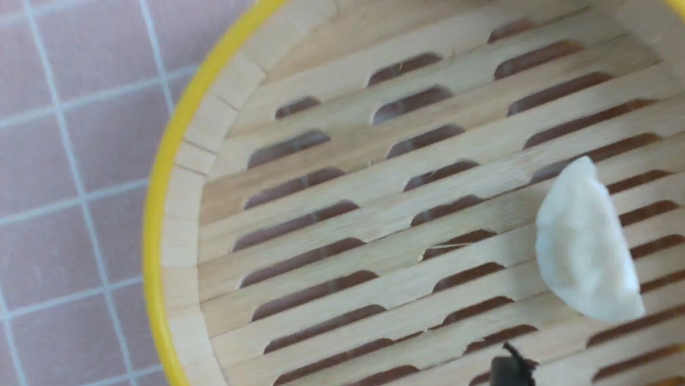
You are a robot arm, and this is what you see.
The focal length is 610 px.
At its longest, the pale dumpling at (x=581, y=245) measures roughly 5.5 centimeters.
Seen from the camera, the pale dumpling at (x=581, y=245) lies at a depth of 21.7 centimeters.
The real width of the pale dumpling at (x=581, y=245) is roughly 3.3 centimeters.
